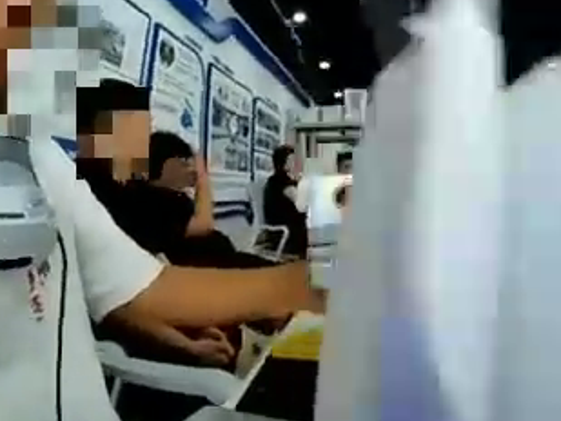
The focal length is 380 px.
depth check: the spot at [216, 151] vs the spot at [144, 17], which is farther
spot at [216, 151]
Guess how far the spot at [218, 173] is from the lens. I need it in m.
2.91
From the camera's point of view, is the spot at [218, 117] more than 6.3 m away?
No
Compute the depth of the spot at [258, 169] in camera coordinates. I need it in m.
3.82
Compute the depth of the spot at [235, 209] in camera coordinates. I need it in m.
3.19
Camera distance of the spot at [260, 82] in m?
3.91
